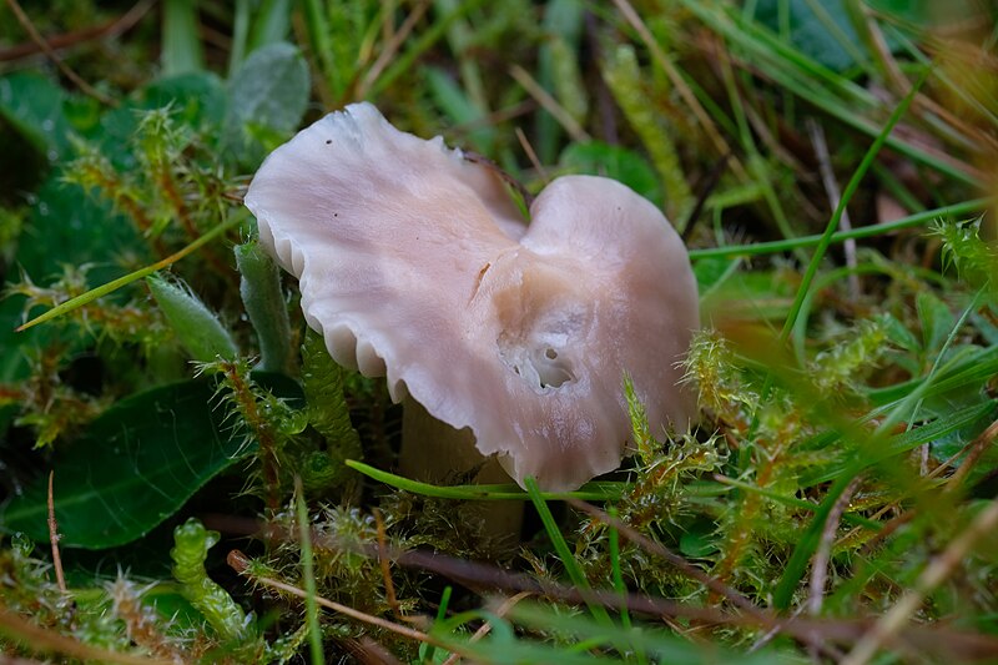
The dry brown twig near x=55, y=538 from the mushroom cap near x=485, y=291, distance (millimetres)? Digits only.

44

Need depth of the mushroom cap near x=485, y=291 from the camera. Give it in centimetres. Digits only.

11.8

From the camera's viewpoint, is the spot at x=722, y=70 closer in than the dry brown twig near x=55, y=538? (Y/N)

N

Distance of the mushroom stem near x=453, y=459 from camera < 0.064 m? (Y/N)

N

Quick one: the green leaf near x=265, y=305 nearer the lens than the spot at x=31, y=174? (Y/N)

Y

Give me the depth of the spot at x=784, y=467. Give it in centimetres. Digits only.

11.2

